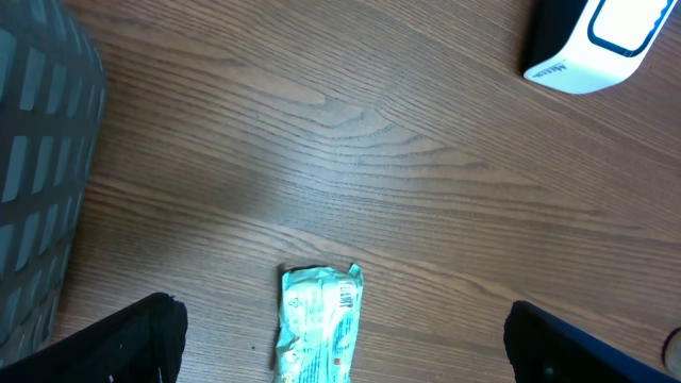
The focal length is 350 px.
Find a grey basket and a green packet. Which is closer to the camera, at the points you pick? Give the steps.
Grey basket: at (53, 80), depth ≈ 15.6 cm
Green packet: at (320, 307), depth ≈ 30.5 cm
Comparison: 15.6 < 30.5
Closer: grey basket
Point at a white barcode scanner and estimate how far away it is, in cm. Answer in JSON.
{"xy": [594, 36], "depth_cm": 30.0}
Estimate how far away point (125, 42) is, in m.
0.26
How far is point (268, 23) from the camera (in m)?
0.29
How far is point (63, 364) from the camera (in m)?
0.06
